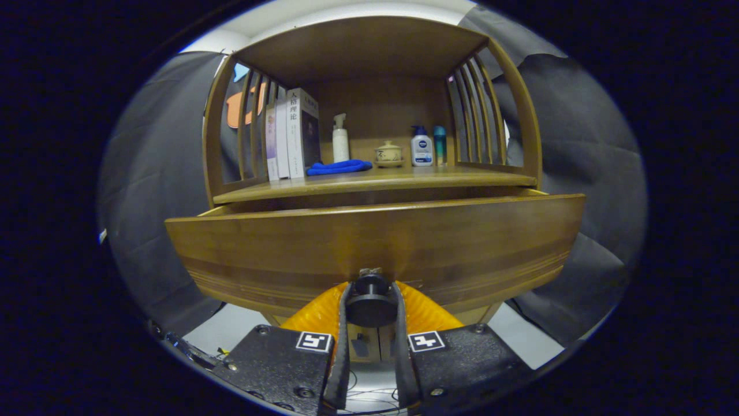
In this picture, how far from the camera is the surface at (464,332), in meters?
About 0.063 meters.

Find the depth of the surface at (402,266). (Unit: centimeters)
About 14.5 centimeters.

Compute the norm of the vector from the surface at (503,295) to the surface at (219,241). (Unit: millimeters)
About 323 millimeters.

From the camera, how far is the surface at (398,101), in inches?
About 19.1 inches.

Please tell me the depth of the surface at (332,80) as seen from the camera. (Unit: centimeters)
About 45.5 centimeters.

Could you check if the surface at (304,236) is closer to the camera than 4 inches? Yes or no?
No.

